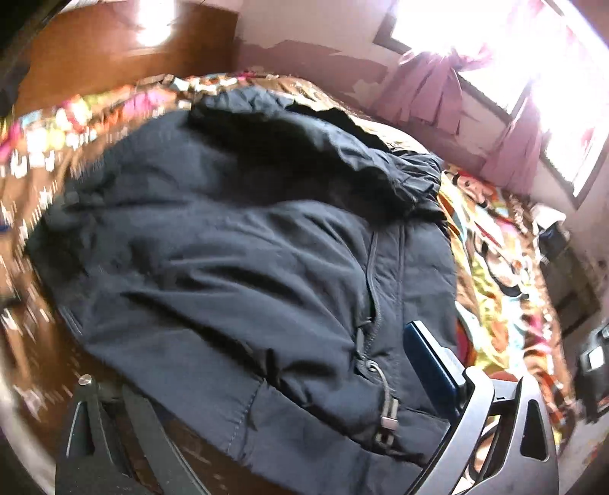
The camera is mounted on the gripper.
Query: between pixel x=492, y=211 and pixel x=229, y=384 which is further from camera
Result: pixel x=492, y=211
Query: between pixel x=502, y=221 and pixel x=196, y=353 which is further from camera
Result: pixel x=502, y=221
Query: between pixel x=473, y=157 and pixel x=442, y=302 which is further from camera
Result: pixel x=473, y=157
